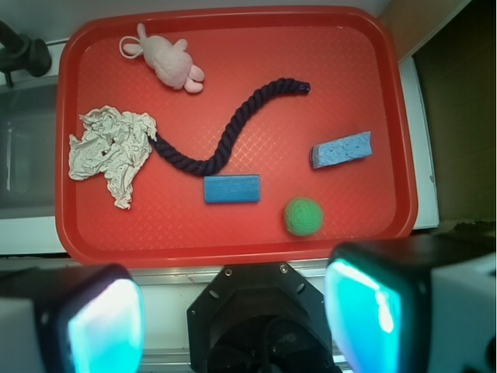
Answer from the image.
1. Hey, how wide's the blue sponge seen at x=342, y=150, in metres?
0.025 m.
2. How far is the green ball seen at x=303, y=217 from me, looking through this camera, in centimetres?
25.9 cm.
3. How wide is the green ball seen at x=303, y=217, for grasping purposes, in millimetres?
39 mm.
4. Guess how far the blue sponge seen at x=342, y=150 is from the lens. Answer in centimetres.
28.1 cm.
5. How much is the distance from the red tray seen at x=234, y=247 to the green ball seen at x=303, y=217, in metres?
0.084 m.
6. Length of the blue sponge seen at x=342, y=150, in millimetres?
69 mm.
